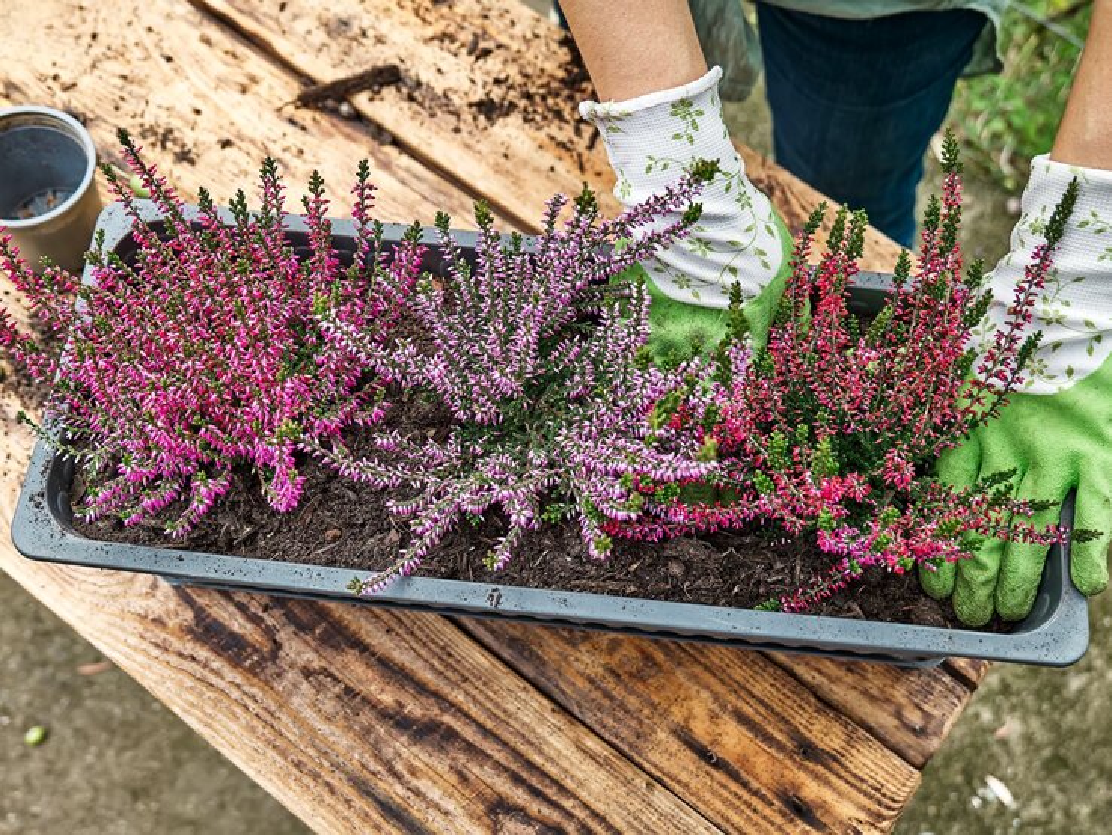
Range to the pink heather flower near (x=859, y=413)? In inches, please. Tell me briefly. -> Roughly 35.8 in from the viewpoint.
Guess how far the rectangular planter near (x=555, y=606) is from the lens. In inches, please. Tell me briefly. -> About 35.3 in from the camera.
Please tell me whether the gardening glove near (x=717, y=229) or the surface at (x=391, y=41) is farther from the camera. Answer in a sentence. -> That would be the surface at (x=391, y=41).
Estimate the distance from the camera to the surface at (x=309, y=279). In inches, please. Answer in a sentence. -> Its depth is about 37.3 in.
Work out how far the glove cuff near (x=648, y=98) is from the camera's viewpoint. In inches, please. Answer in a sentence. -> It's about 35.8 in away.
